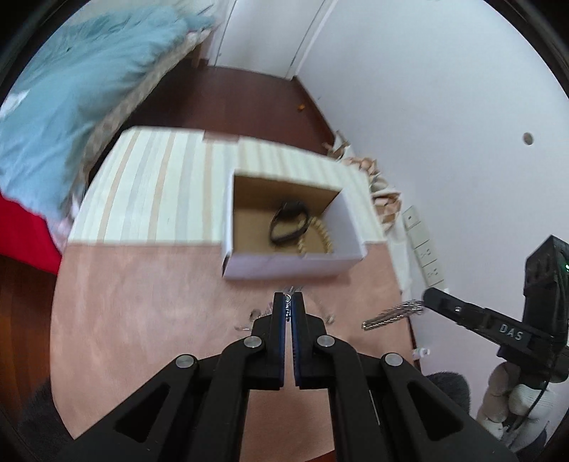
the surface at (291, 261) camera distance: 10.0 inches
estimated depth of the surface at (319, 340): 3.1 inches
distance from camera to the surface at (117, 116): 14.1 inches
